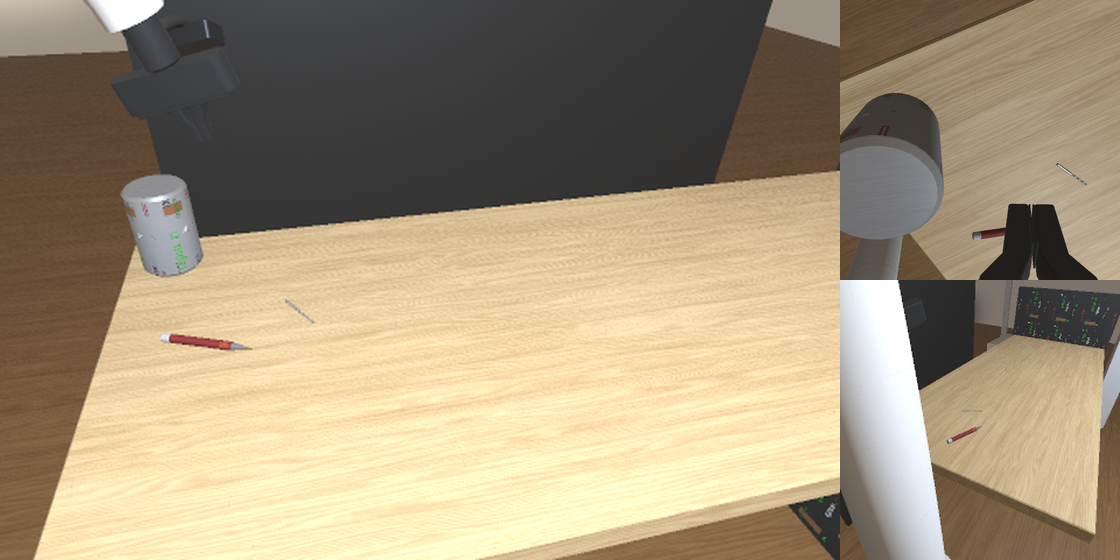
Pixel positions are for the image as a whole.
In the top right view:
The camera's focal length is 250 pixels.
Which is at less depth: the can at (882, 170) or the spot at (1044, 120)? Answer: can at (882, 170)
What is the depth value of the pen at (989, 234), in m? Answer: 0.318
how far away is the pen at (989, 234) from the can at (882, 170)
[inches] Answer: 8.2
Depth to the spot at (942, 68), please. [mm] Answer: 237
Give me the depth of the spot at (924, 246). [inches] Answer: 12.5
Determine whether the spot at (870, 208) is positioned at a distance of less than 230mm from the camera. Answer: yes
